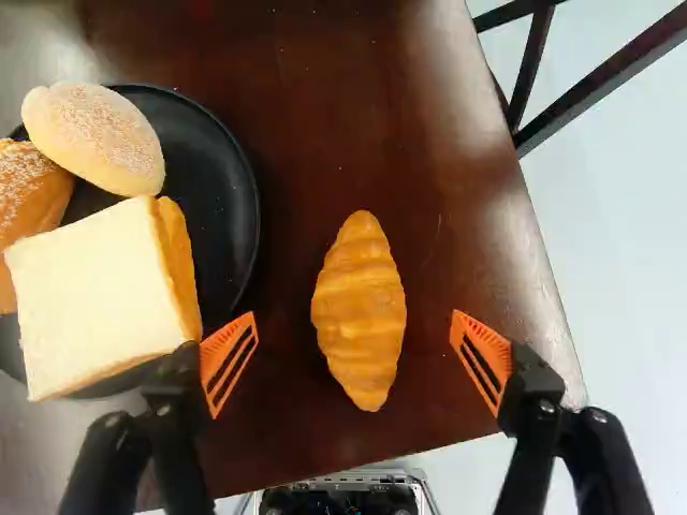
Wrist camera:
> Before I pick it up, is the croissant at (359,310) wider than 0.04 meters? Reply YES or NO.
YES
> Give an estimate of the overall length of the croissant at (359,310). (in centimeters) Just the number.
14.2
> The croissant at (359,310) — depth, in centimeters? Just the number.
16.6
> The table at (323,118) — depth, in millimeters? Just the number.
233
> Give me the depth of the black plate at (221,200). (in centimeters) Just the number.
21.4
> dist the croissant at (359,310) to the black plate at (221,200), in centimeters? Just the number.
15.0
